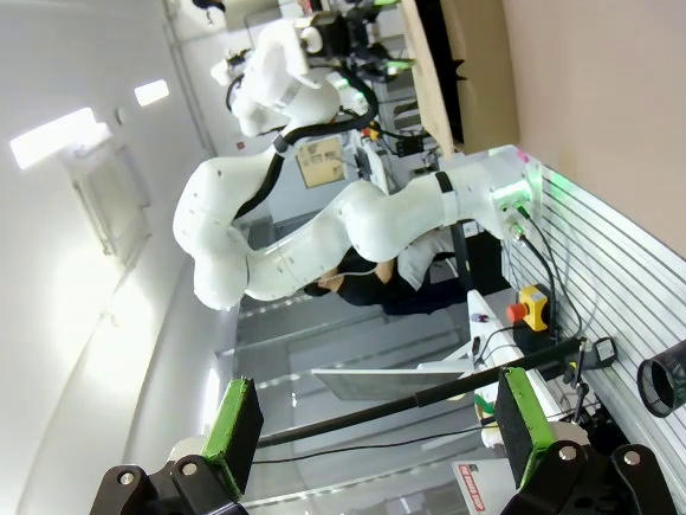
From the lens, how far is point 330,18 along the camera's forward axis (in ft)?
1.82

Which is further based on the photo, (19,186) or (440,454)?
(440,454)

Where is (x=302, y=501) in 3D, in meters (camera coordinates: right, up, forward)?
(-0.292, -1.690, 2.657)

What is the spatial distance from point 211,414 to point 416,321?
2.09m

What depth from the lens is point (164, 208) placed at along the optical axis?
12.175 feet

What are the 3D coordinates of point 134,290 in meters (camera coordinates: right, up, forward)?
(-1.465, -0.221, 2.775)

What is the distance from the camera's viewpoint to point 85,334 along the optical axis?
82.19 inches

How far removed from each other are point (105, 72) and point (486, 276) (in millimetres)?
3367

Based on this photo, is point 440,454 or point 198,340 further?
point 198,340

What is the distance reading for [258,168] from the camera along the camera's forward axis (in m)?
0.81

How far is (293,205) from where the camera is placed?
5271 millimetres

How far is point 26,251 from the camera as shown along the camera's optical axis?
1762 millimetres

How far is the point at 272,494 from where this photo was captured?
2.74 metres

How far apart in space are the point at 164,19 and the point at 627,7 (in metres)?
6.16

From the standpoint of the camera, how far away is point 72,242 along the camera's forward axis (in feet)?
7.21

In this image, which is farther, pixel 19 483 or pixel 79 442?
pixel 79 442

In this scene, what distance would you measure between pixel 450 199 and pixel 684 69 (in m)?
0.61

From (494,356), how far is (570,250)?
39.1 cm

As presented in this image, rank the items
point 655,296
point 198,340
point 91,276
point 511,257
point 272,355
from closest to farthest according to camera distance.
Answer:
1. point 655,296
2. point 511,257
3. point 91,276
4. point 198,340
5. point 272,355

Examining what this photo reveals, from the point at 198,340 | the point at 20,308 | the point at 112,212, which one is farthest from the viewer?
the point at 198,340

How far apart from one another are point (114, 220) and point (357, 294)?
174.5 cm

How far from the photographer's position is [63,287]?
200.4 cm

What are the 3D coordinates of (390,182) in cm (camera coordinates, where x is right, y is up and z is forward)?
(27.8, 43.7, 248.5)
